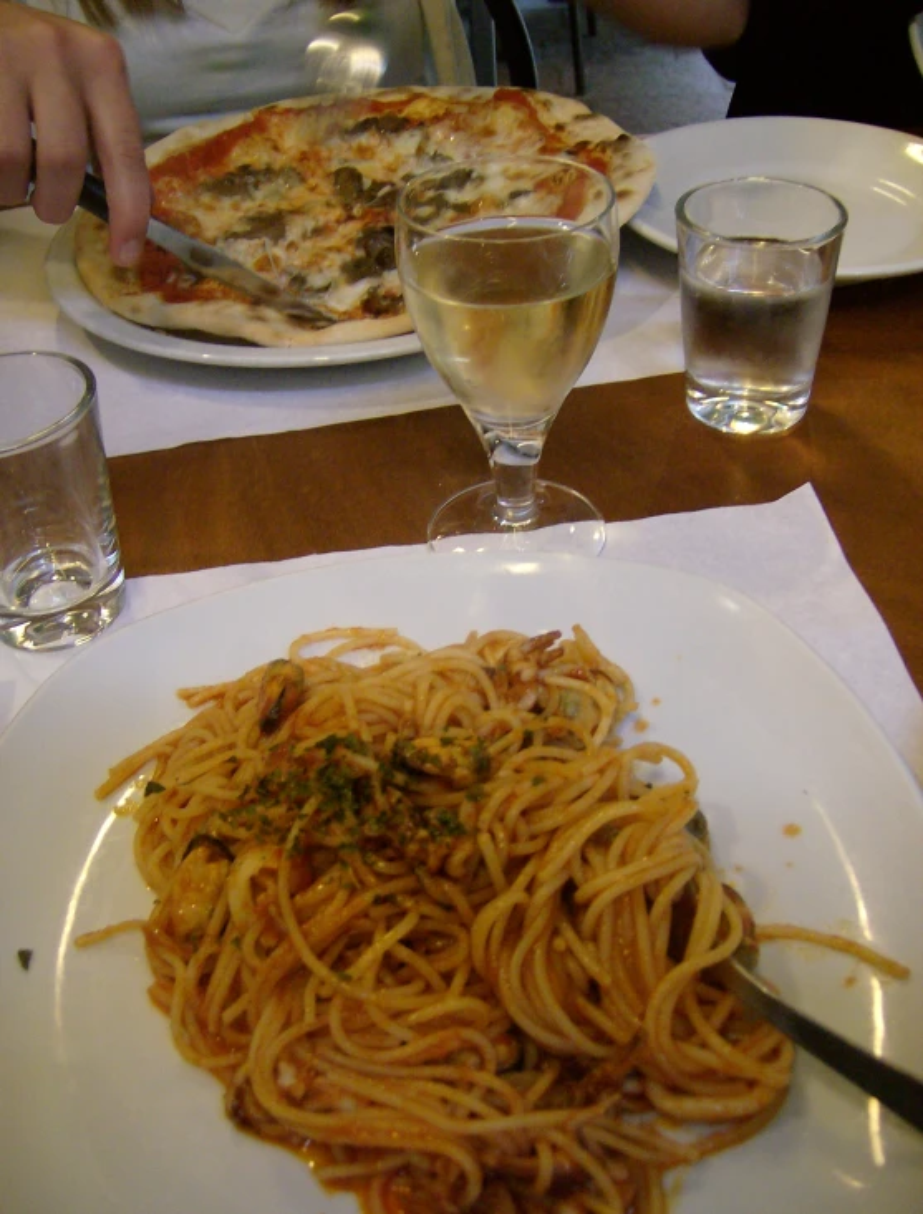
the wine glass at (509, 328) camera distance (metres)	0.58
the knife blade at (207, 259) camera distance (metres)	0.72
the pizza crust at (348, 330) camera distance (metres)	0.70
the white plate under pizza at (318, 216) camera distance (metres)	0.81
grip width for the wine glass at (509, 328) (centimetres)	7
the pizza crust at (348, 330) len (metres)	0.26
